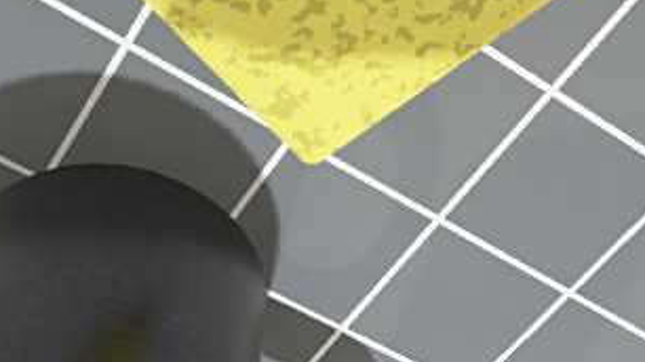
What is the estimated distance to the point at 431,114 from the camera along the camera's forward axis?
0.795 ft

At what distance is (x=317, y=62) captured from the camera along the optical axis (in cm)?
19.1

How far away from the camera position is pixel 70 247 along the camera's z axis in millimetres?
220

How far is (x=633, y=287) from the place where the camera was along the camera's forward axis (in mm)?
272

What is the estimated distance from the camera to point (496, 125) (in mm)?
244

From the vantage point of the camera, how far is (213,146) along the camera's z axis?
0.812ft

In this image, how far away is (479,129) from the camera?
0.802ft

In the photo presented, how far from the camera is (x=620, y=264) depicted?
268mm
